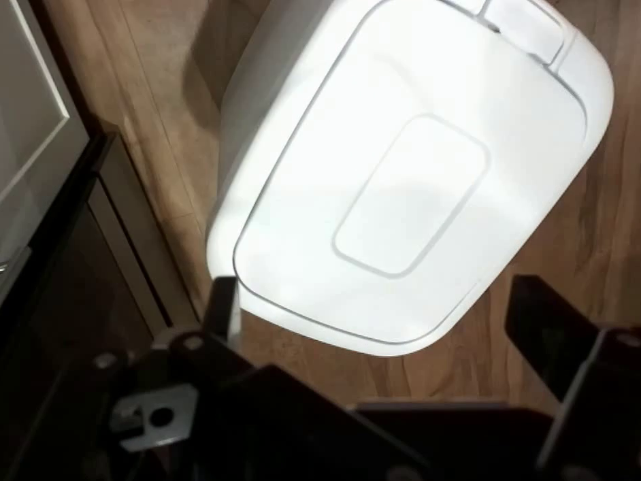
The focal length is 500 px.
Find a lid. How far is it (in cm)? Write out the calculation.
Location: (427, 165)
Opposite edges: (330, 326), (503, 38)
Size in the image = √((503 - 330)² + (326 - 38)²) = 336 px
Actual size ≈ 32.3 cm
Distance = focal length · actual size / size in the image = 500 · 32.3 / 336 = 48.1 cm
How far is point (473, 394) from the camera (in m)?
1.538
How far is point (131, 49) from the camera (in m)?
0.926
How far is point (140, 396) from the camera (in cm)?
10.9
